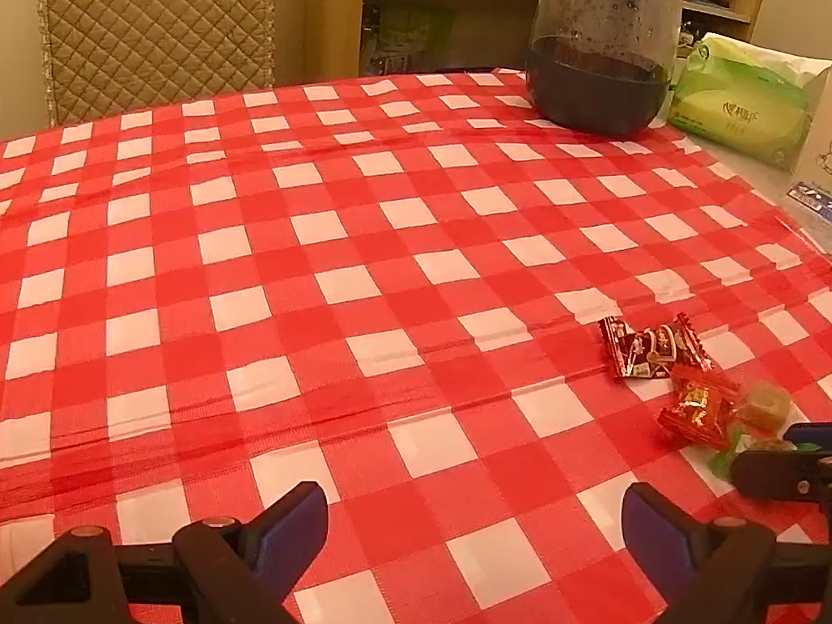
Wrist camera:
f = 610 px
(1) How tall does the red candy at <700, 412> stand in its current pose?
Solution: 15 mm
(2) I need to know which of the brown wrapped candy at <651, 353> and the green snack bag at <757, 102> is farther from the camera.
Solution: The green snack bag
